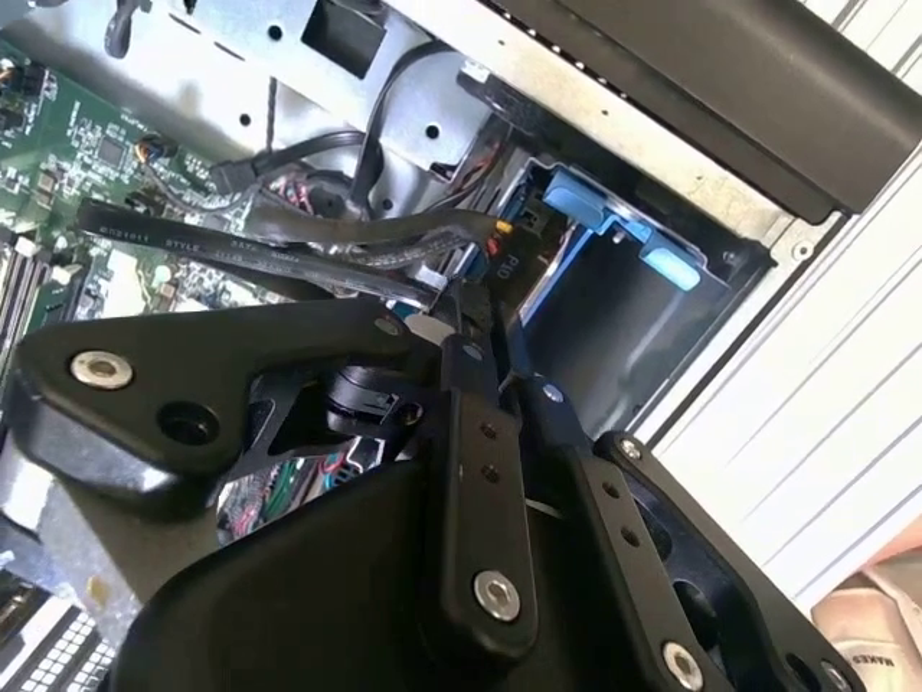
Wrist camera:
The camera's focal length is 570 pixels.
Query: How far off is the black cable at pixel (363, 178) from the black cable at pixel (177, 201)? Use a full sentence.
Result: The straight-line distance between the black cable at pixel (177, 201) and the black cable at pixel (363, 178) is 5.3 in.
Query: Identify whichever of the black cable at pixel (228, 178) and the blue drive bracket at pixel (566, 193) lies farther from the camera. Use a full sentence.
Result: Of the two, the black cable at pixel (228, 178) and the blue drive bracket at pixel (566, 193), the farther is the black cable.
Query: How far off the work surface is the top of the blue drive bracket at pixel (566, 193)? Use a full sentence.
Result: Measured up from the work surface, the highest point of the blue drive bracket at pixel (566, 193) is at 6.3 in.
